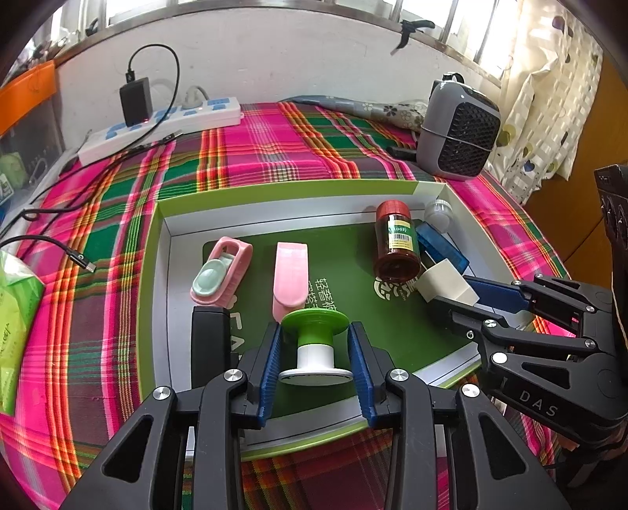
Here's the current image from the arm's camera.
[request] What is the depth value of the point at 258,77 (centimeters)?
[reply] 32.7
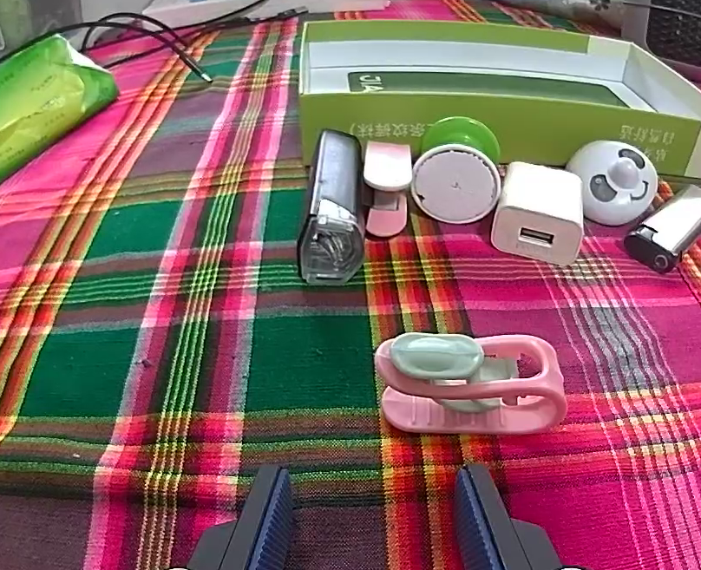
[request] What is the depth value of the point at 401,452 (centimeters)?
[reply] 13.2
